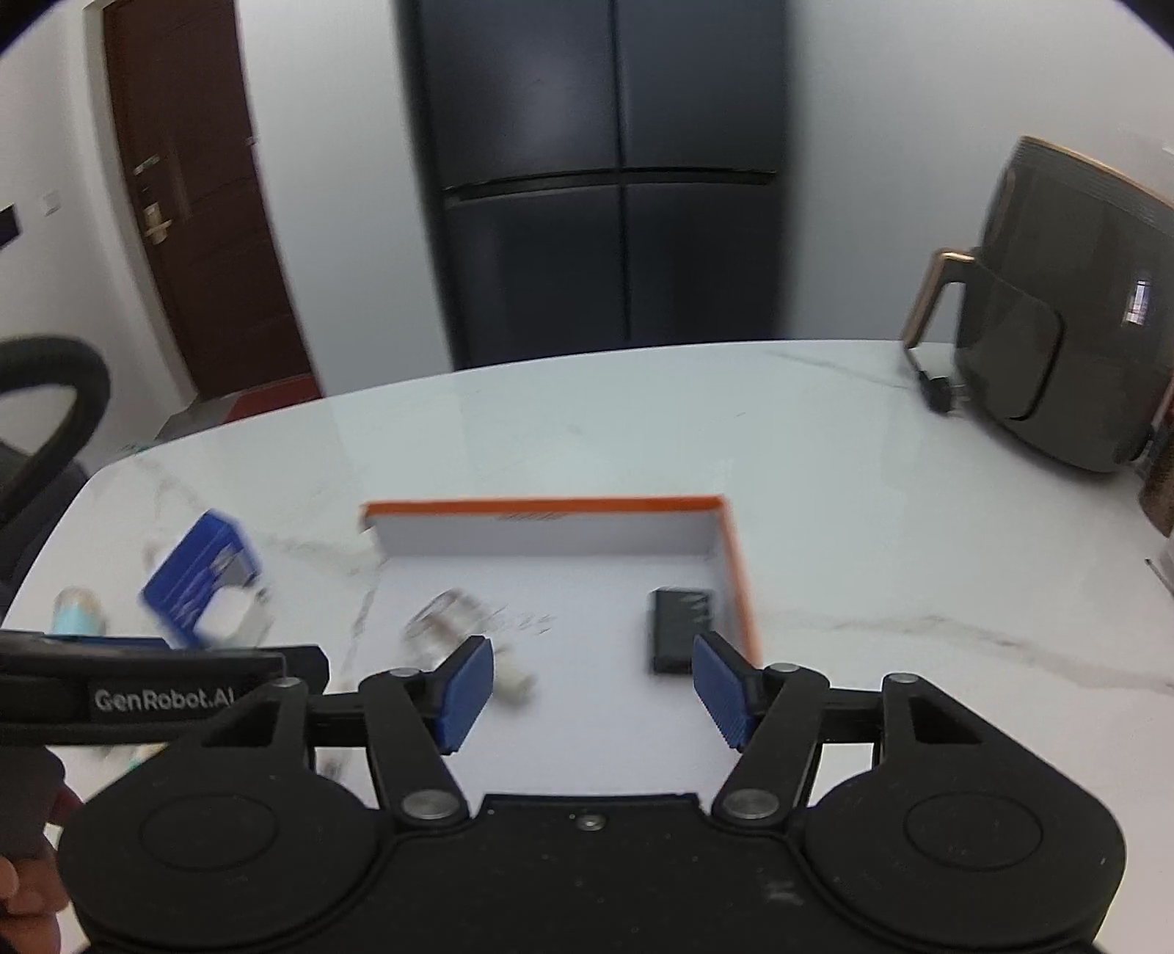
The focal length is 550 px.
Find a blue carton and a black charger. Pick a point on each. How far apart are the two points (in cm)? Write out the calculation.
Blue carton: at (195, 580), depth ≈ 29.2 cm
Black charger: at (672, 632), depth ≈ 28.3 cm
Difference across the image ≈ 30.5 cm
Depth difference = 29.2 − 28.3 = 0.9 cm
Distance = √(difference across the image² + depth difference²) = √(30.5² + 0.9²) = 30.5 cm
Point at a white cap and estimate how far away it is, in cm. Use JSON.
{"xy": [515, 680], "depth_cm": 27.5}
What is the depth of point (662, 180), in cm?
108.8
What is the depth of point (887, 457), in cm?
41.8
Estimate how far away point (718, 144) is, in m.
1.03
